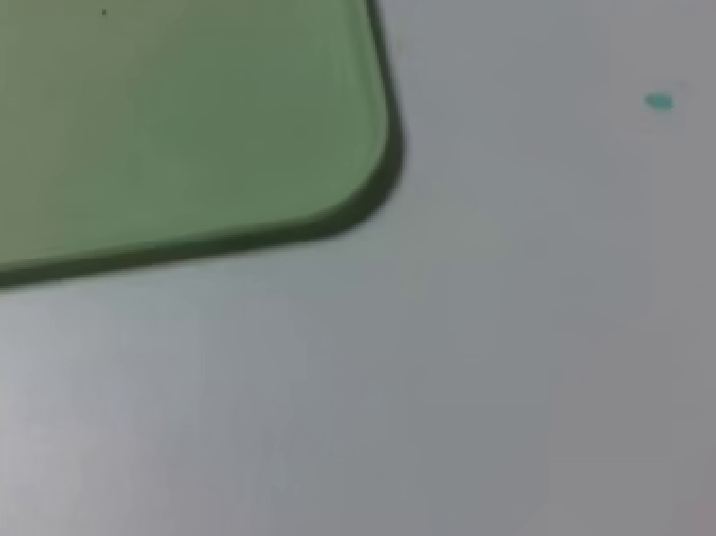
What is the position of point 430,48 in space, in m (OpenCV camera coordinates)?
(0.024, -0.072, 0.379)

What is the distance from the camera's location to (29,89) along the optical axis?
37.1 cm

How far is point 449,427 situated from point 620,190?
9.3 cm

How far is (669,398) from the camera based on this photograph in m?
0.349

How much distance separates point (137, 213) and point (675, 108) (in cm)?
17.5

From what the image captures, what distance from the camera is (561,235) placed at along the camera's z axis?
1.188 feet

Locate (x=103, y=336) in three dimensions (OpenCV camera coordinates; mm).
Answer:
(-78, 21, 351)

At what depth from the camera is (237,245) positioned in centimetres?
35.9

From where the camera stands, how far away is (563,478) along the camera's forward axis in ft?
1.122

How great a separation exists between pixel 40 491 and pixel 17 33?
0.150 m

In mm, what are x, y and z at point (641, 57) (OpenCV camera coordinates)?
(92, -69, 379)

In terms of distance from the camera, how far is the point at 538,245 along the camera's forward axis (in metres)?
0.361

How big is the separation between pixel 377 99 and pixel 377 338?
7.8cm

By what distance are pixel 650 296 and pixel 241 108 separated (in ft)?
0.461

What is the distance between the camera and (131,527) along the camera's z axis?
0.337 m

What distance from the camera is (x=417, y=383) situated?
0.349 m

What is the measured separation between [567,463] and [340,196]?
0.345 ft

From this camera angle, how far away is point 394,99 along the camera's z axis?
0.374 meters
